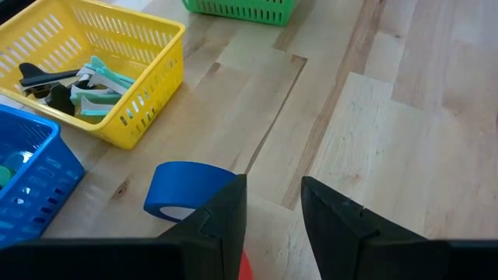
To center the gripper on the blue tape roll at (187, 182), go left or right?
Hmm, left.

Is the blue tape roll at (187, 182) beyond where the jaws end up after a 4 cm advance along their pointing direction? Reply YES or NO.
NO

